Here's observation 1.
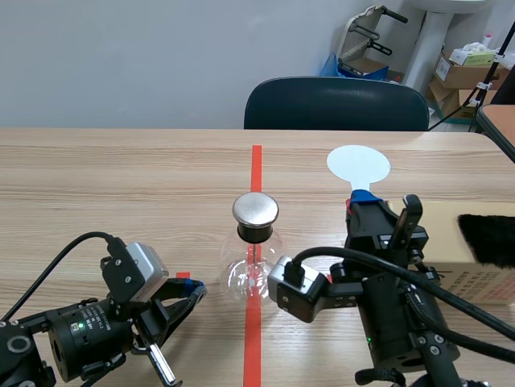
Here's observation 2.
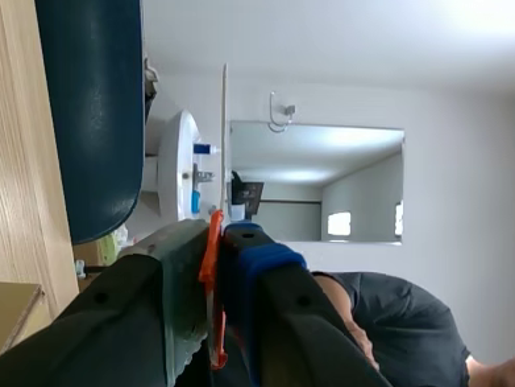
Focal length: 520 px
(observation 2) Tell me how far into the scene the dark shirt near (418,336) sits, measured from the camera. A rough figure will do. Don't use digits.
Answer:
One hundred eleven centimetres
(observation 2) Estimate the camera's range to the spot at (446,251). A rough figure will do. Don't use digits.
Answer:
Two hundred seventy centimetres
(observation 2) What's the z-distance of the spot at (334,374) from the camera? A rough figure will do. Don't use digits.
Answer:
Seven centimetres
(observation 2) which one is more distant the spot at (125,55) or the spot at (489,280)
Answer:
The spot at (489,280)
